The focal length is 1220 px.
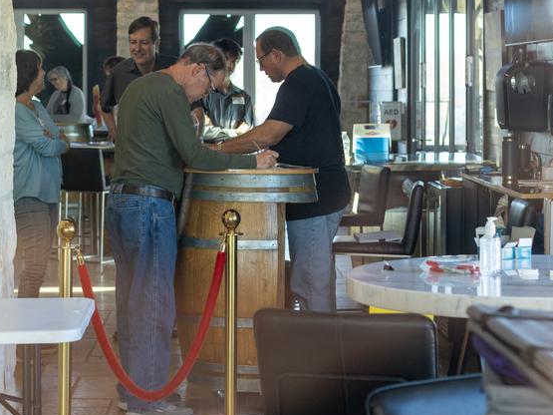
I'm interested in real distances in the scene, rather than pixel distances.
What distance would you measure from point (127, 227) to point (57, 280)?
13.6 ft

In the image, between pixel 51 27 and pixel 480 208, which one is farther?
pixel 51 27

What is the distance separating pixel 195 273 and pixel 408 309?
6.67ft

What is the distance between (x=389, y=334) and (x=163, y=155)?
7.04 ft

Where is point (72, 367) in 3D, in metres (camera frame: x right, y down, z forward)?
(-1.02, 0.80, 6.03)

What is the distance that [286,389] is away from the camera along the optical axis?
3044mm

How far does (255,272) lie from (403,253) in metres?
1.50

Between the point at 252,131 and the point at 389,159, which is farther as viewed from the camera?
the point at 389,159

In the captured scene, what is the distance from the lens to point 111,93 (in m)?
7.22

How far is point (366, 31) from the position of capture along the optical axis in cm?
1489

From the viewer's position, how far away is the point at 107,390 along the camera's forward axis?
18.1 feet

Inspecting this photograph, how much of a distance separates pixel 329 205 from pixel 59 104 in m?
8.50

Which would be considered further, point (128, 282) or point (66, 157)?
point (66, 157)

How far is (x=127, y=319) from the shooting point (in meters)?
5.10

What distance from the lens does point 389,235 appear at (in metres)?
6.91

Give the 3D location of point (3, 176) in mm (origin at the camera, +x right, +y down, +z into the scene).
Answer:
(-967, -111, 4284)

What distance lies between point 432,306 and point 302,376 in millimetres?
436

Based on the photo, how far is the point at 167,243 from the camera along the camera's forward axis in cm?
492

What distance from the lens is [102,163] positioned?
29.5 feet

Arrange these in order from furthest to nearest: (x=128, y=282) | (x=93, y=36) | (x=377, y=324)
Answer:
(x=93, y=36) → (x=128, y=282) → (x=377, y=324)

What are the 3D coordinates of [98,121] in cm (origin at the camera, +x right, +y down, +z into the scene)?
(-197, -95, 1343)

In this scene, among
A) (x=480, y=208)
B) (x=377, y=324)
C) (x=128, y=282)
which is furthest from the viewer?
(x=480, y=208)

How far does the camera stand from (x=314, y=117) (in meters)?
5.56
